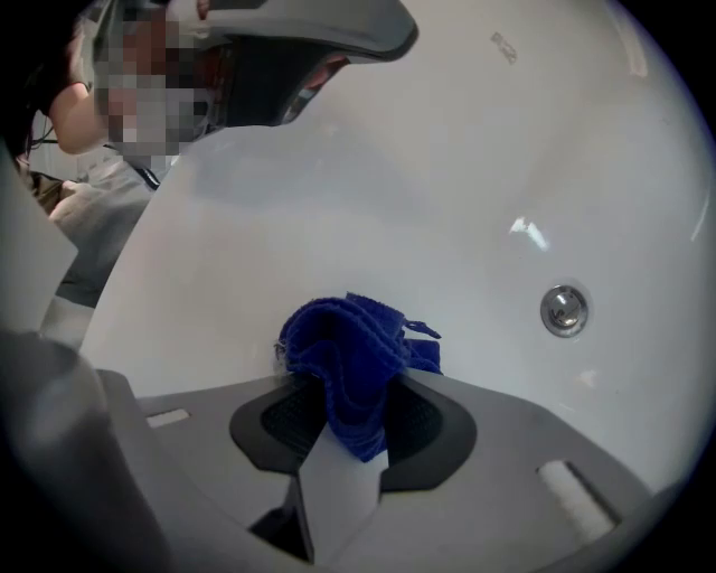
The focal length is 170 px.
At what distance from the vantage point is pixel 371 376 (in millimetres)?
82

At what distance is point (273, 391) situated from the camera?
0.226 feet

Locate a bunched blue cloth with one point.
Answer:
(345, 350)

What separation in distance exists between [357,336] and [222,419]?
70 millimetres

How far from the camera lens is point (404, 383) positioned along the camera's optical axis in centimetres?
7.7

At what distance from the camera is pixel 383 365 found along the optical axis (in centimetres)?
8.2

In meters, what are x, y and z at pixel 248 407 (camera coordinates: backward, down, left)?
(-0.052, 0.050, 0.044)

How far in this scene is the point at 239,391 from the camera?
0.06 metres

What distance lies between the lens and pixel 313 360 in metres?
0.09

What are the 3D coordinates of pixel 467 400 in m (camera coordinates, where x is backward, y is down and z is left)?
(-0.055, 0.049, -0.046)

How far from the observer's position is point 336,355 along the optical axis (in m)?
0.09

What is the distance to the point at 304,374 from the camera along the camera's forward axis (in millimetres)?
87
